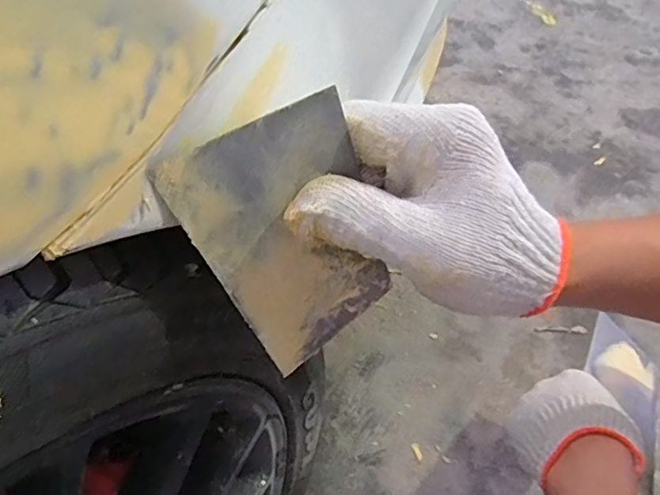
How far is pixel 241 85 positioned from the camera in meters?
0.212

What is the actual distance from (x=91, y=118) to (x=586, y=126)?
4.110 ft

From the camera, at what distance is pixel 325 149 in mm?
214

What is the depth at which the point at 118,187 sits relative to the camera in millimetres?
164

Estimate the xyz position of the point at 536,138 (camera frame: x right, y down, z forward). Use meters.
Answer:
(0.441, -0.233, 1.155)

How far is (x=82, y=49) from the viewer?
140 millimetres

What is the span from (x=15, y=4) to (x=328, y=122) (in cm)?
11.2

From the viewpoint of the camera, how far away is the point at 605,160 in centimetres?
112.4

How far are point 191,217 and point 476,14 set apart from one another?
1563mm

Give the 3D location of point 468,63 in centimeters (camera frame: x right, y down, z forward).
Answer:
(35.4, -46.8, 137.3)

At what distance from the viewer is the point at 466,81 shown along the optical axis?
4.247ft

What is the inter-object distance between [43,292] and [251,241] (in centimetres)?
7.6

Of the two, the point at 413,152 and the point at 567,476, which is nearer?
the point at 413,152

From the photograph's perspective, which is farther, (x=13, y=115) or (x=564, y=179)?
(x=564, y=179)

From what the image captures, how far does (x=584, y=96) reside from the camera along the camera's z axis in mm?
1279

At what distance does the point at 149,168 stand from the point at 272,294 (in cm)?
8.6

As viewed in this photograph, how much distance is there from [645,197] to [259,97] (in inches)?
41.66

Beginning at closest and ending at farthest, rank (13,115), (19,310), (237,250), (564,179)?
(13,115)
(19,310)
(237,250)
(564,179)

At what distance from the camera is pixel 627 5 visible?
1.582 meters

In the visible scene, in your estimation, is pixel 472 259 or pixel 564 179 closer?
pixel 472 259

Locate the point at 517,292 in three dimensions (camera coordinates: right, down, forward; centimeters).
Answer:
(8.1, 2.0, 23.4)

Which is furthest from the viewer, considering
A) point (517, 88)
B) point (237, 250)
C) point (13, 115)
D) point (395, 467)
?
point (517, 88)

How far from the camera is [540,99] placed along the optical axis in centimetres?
127.1
